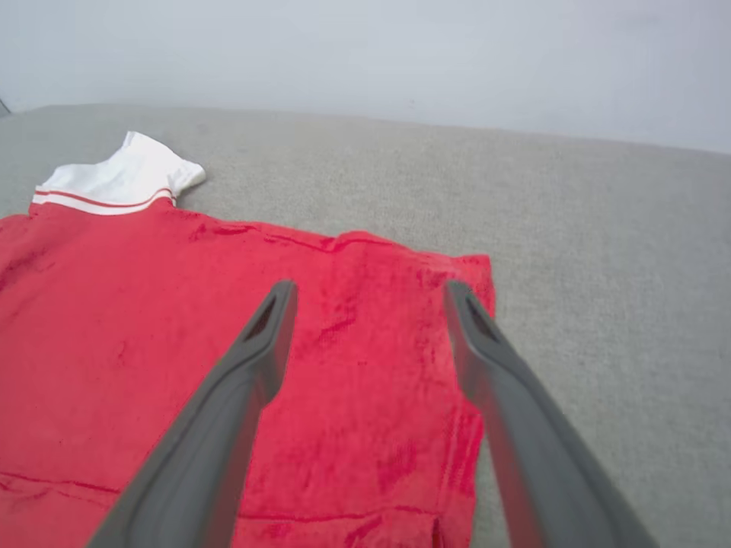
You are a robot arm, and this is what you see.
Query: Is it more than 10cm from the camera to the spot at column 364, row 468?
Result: Yes.
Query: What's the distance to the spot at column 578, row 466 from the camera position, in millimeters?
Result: 60mm.
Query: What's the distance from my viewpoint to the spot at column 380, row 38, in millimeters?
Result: 500mm.
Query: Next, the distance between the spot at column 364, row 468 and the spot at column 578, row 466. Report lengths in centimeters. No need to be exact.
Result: 15cm.
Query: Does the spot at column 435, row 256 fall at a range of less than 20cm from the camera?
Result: No.
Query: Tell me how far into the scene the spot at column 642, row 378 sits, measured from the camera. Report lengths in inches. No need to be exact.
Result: 8in.
